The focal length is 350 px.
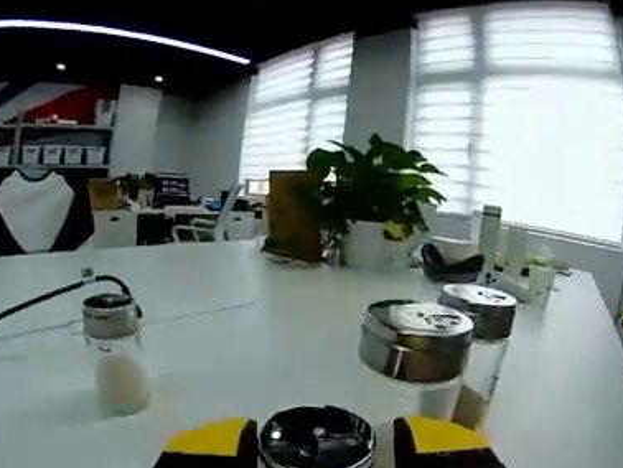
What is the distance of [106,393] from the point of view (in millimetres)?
210

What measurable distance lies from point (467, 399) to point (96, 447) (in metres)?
0.254

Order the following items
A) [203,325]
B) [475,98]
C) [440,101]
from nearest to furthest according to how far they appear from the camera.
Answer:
[203,325] < [475,98] < [440,101]

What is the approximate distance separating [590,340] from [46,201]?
4.852 feet

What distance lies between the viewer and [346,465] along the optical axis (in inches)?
3.72

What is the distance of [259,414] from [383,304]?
0.154 metres

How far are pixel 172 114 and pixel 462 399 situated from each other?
5640mm

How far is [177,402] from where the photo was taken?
0.813ft

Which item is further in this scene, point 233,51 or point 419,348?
point 233,51

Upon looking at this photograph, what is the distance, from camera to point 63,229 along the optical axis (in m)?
0.940

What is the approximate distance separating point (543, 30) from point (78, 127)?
16.798 ft

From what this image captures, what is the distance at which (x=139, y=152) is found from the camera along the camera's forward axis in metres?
4.526

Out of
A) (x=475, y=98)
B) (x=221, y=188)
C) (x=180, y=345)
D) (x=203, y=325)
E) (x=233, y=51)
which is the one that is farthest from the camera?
(x=221, y=188)

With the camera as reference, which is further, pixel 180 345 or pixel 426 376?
pixel 180 345

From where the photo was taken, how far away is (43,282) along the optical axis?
50.5cm

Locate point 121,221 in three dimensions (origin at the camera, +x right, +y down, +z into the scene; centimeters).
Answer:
(-150.7, -12.8, 245.8)

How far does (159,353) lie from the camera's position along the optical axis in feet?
1.084

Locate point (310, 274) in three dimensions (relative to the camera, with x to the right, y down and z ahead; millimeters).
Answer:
(-2, 92, 794)

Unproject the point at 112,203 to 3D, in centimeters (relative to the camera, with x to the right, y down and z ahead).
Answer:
(-162.1, -28.2, 250.2)

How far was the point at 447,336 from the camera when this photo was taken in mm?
132

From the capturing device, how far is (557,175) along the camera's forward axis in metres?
1.814

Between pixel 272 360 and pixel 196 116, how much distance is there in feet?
18.166

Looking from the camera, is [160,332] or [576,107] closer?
[160,332]
